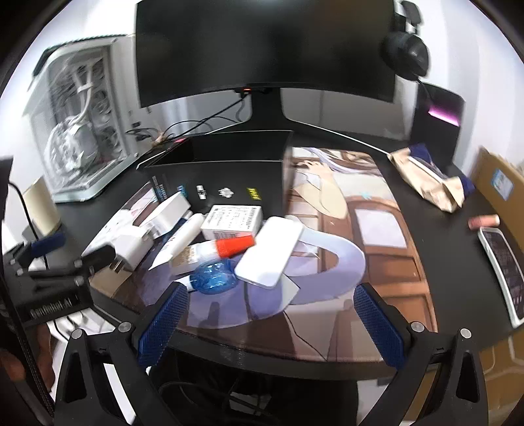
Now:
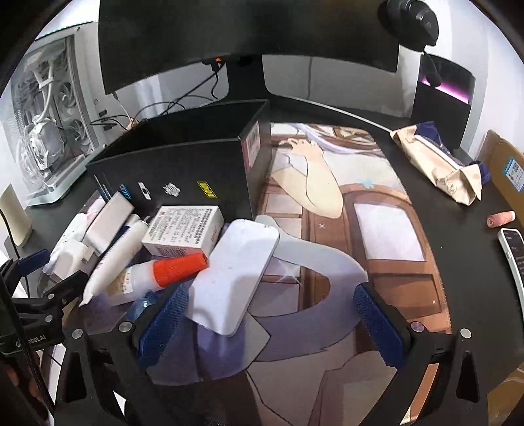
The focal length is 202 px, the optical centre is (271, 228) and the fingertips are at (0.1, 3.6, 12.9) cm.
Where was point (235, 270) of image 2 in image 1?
[273, 247]
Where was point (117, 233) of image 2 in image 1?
[178, 221]
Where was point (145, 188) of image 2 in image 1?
[202, 190]
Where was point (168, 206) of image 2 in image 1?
[219, 205]
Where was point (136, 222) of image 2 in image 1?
[195, 214]
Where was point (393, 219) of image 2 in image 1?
[384, 220]
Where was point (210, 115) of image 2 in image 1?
[248, 139]
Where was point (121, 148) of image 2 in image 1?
[172, 157]
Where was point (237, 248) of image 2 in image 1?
[274, 234]
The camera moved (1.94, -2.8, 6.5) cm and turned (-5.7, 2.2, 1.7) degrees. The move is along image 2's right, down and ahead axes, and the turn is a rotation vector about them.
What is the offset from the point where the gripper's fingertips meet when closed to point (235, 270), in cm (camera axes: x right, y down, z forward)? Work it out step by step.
Same point in image 1: (273, 247)
Lens distortion: small
Corrected for the turn = (273, 247) rotated by (5.7, -2.2, -1.7) degrees = (266, 227)
Disparity in y = 227 - 270 = -43 px
Pixels from centre = 227 - 228 = -1 px
Depth = (focal length * move down - pixels from centre * move ahead) / disparity = (202 * (-2.8) - (-1) * 6.5) / (-43) = (-565.6 - (-6.5)) / (-43) = -559.1 / (-43) = 13.0 cm
Right of the camera = (x - centre x) * depth / focal length = (235 - 271) * 13.0 / 202 = -2.3 cm
Down from the camera = (y - centre y) * depth / focal length = (270 - 228) * 13.0 / 202 = 2.7 cm
Offset = (right, down, depth) - fingertips = (-2.3, 2.7, 13.0) - (0.1, 3.6, 12.9) = (-2.4, -0.9, 0.1) cm
Between the fingers? maybe
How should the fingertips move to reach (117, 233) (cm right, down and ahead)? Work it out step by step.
Same point in image 1: (178, 221)
Lens distortion: too large to triangulate
Estimated depth ≈ 13.6 cm
Right of the camera ≈ -13.2 cm
Down from the camera ≈ 0.5 cm
Offset = (right, down, depth) - fingertips = (-13.2, 0.5, 13.6) - (0.1, 3.6, 12.9) = (-13.3, -3.1, 0.7) cm
Between the fingers? no
